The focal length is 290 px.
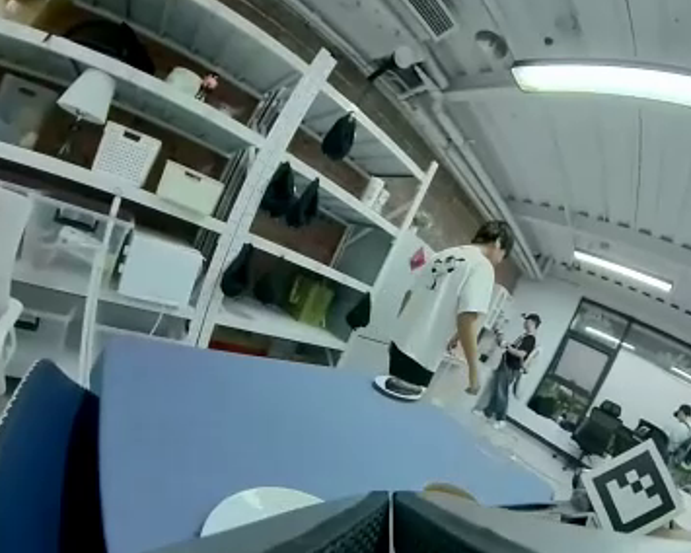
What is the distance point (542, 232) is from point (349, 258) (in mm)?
3196

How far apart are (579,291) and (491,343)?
1762mm

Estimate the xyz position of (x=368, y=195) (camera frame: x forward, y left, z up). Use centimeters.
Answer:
(180.5, -13.4, 49.0)

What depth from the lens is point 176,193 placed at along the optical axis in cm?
114.0

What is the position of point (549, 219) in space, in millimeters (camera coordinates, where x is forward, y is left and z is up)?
(3099, -2392, 800)

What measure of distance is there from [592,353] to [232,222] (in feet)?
16.802

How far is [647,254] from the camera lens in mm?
2175

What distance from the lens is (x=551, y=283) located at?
434.4 centimetres

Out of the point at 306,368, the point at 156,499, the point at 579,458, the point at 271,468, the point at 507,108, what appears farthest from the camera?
the point at 579,458

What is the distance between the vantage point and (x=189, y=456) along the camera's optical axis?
0.261 metres

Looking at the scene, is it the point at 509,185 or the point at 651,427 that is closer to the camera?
the point at 651,427

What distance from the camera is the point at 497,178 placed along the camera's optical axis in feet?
10.762

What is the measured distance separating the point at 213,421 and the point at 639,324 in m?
5.468

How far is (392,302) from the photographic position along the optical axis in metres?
2.148

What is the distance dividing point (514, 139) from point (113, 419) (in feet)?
10.572

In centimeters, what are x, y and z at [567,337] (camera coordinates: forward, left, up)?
(394.0, -361.2, -84.8)

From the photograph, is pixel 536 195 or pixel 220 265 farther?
pixel 536 195

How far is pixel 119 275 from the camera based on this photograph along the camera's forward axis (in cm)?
110.7

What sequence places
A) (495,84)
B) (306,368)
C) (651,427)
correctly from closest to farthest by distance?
(306,368), (651,427), (495,84)

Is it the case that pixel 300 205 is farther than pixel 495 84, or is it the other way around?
pixel 495 84

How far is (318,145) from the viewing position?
2.140 metres

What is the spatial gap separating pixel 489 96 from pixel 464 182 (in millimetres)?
1127

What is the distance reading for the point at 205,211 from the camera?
125.0 centimetres
